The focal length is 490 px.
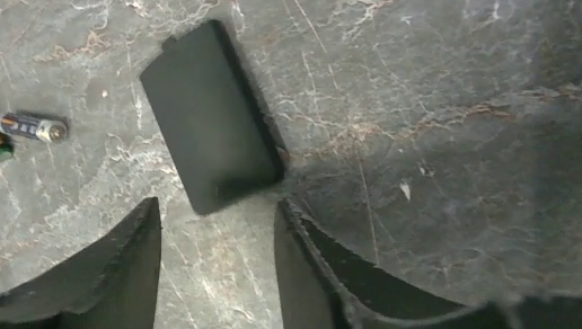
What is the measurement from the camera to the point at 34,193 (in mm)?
221

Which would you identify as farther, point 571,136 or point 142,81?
point 142,81

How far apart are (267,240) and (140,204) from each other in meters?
0.046

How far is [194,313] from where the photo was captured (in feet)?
0.592

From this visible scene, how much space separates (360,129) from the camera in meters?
0.139

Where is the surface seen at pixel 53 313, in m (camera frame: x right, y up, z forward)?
(-0.028, -0.018, 0.054)

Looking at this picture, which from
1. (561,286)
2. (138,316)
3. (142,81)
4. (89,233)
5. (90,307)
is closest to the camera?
(90,307)

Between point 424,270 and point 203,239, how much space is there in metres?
0.076

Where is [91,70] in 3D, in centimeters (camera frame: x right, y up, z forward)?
(-8.1, 3.8, 18.8)

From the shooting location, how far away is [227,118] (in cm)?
15.6

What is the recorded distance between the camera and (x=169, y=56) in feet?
0.538

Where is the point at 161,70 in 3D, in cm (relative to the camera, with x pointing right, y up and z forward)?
(-4.6, 3.3, 16.7)

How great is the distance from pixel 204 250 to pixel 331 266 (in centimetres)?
8.9

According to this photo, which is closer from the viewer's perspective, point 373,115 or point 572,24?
point 572,24

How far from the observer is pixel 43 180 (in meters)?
0.216

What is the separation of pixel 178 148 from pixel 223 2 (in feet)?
0.170

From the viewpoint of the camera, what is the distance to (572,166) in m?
0.117

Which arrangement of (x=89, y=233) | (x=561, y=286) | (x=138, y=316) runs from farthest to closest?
(x=89, y=233) → (x=561, y=286) → (x=138, y=316)

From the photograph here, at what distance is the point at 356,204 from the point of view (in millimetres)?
143

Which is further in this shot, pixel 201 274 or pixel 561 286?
pixel 201 274

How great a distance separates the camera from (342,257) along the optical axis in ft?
0.327
